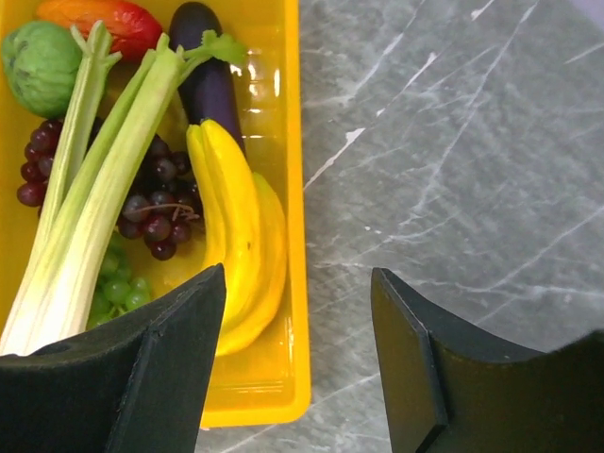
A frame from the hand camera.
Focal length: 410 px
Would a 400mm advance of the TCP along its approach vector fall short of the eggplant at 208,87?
no
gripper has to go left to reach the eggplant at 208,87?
yes
